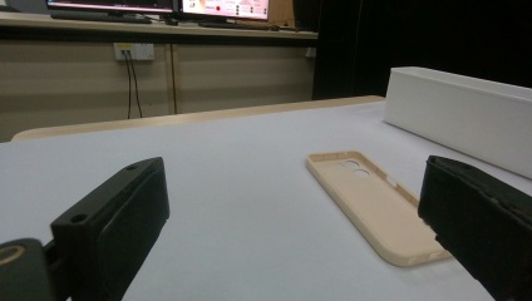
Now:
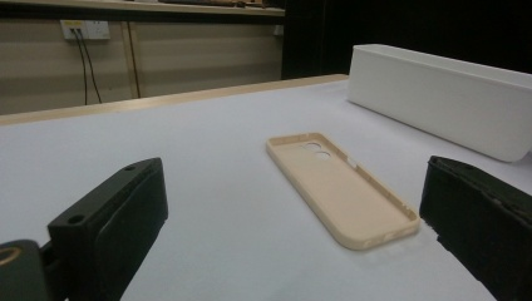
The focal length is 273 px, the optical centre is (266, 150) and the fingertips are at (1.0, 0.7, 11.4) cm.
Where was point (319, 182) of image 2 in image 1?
[359, 198]
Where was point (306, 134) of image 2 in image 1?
[345, 152]
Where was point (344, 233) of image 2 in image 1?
[387, 249]
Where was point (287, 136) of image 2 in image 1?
[326, 153]
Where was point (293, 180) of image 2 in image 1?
[334, 196]
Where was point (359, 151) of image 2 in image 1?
[399, 170]
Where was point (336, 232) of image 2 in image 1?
[379, 247]
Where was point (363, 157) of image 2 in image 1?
[403, 177]
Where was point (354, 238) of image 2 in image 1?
[398, 254]
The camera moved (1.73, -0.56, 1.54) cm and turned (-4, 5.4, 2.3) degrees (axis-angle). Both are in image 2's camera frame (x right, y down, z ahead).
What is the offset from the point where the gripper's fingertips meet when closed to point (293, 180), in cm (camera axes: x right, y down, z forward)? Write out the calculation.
In image 1: (334, 196)
Lens distortion: small
With the camera's turn undone = (334, 196) rotated by (4, -5.4, -2.3) degrees = (308, 174)
Shift in x = 308 - 293 = 15 px
Pixels from centre = 308 - 266 = 42 px
Depth = (focal length × move right - pixels from centre × move ahead) / shift = (273 × 1.73 - 42 × 1.54) / 15 = (472.29 - 64.68) / 15 = 407.61 / 15 = 27.2 cm
Right of the camera = (x - centre x) × depth / focal length = (293 - 266) × 27.2 / 273 = 2.7 cm
Down from the camera = (y - centre y) × depth / focal length = (180 - 150) × 27.2 / 273 = 3.0 cm
Offset = (right, down, depth) - fingertips = (2.7, 3.0, 27.2) - (1.0, 0.7, 11.4) = (1.7, 2.3, 15.8) cm
Between the fingers? no
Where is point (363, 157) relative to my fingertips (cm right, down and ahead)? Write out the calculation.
In image 1: (403, 177)
Lens distortion: small
With the camera's turn undone = (403, 177) rotated by (4, -5.4, -2.3) degrees = (372, 152)
Shift in x = 372 - 363 = 9 px, too small to triangulate
Depth by eye ≈ 32.9 cm
Right of the camera = (x - centre x) × depth / focal length = (363 - 266) × 32.9 / 273 = 11.7 cm
Down from the camera = (y - centre y) × depth / focal length = (157 - 150) × 32.9 / 273 = 0.8 cm
Offset = (right, down, depth) - fingertips = (11.7, 0.8, 32.9) - (1.0, 0.7, 11.4) = (10.7, 0.1, 21.5) cm
Between the fingers? no
